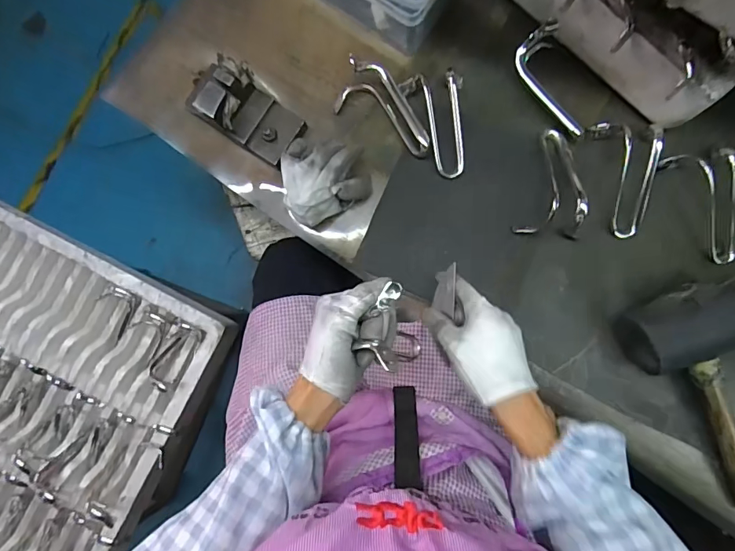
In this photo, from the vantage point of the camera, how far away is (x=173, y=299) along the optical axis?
0.759 metres

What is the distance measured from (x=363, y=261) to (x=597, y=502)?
0.312 metres

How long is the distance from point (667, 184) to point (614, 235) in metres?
0.082

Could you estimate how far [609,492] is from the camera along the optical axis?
13.32 inches

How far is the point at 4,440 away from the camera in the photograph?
741 mm

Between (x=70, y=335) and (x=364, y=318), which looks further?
(x=70, y=335)

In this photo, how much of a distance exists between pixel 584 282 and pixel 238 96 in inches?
17.05

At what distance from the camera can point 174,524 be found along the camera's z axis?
0.357 m

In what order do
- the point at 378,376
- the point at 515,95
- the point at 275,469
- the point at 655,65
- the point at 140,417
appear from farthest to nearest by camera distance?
the point at 140,417
the point at 378,376
the point at 515,95
the point at 655,65
the point at 275,469

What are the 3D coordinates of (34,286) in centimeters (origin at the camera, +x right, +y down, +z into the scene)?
(-60.1, 2.1, 81.4)

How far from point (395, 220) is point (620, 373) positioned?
298 millimetres

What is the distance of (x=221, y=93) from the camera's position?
470 millimetres

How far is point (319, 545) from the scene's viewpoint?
0.252 meters

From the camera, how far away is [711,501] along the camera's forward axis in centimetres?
47.8

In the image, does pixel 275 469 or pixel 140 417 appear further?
pixel 140 417

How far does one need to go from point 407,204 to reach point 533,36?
21.9 cm

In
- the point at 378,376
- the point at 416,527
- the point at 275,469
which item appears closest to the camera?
the point at 416,527

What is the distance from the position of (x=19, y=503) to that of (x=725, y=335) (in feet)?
3.375

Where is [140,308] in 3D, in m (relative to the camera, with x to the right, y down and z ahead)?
(-0.401, 0.059, 0.795)

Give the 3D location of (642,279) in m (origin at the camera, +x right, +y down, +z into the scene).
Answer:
(0.310, 0.005, 0.508)

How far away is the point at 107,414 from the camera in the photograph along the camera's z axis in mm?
767

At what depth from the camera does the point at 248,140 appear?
511 mm
